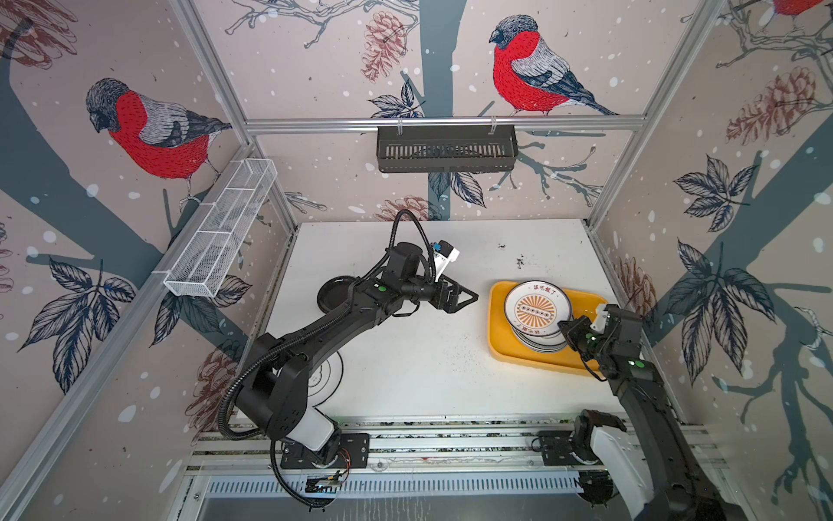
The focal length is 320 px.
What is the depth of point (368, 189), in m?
1.146
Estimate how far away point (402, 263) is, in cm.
63.0
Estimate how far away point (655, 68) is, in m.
0.851
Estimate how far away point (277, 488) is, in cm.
70.4
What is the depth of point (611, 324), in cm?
64.8
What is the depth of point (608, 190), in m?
1.135
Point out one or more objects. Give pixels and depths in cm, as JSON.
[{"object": "small black plate", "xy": [328, 291], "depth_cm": 102.0}]
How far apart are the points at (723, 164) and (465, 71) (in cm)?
65.0
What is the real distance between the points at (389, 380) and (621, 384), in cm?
54.1
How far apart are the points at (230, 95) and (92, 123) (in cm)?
37.6
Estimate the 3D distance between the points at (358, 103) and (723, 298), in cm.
103.2
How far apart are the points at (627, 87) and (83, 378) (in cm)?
135.4
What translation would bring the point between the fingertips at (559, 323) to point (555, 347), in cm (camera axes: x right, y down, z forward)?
-0.2, 7.1, 1.7
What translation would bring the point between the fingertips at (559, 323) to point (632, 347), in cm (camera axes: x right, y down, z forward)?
5.0, -0.3, -22.0
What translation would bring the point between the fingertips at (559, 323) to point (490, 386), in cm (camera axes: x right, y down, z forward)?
-18.3, 17.1, 0.7
